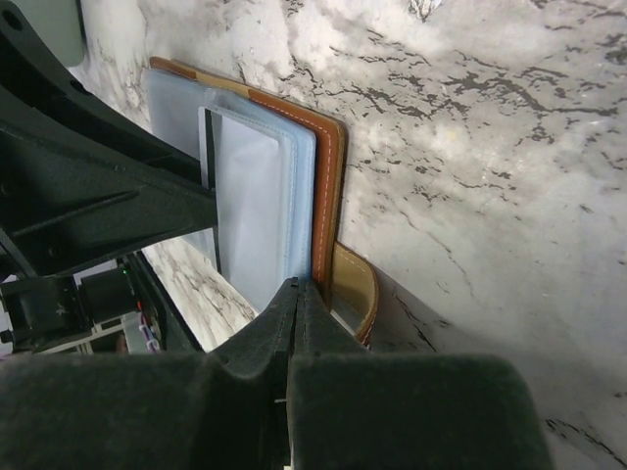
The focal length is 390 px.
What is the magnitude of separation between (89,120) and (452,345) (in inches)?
6.58

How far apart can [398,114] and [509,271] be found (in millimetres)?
47

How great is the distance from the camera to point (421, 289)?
10.9 centimetres

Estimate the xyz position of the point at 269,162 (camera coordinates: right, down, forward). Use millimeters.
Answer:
(-17, -27, 136)

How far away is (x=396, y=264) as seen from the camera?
115mm

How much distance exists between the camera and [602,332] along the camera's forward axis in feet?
0.24

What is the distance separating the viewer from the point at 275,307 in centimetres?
11.1

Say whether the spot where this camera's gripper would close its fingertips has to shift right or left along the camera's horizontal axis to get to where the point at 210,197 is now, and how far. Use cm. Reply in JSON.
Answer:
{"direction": "left", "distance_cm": 3.9}

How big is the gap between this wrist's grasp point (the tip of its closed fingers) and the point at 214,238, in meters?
0.07

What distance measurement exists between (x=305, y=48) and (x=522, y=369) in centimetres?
11.0

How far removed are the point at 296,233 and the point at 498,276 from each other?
0.232 feet

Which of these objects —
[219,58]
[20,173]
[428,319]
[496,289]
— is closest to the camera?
[496,289]

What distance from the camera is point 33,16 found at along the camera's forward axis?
345 mm

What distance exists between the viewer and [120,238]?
0.16 m

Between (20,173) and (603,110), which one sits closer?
(603,110)

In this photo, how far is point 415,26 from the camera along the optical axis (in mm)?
88

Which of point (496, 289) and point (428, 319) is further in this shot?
point (428, 319)

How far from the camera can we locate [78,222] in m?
0.15

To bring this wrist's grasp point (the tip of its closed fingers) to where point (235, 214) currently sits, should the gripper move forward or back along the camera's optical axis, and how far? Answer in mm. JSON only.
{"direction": "forward", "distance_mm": 19}

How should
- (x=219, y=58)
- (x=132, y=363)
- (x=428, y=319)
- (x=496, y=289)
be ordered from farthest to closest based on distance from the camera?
(x=219, y=58)
(x=428, y=319)
(x=496, y=289)
(x=132, y=363)

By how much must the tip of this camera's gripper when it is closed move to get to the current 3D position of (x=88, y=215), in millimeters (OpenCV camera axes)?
(-87, -28, 5)

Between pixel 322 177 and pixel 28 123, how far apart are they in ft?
0.35

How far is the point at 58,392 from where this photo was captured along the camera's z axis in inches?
1.24

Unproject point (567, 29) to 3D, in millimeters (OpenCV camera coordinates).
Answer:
(43, -36, 65)

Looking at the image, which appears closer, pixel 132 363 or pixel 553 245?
pixel 132 363

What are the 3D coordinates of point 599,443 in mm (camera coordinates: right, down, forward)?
(59, 43, 80)

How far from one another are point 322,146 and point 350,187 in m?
0.01
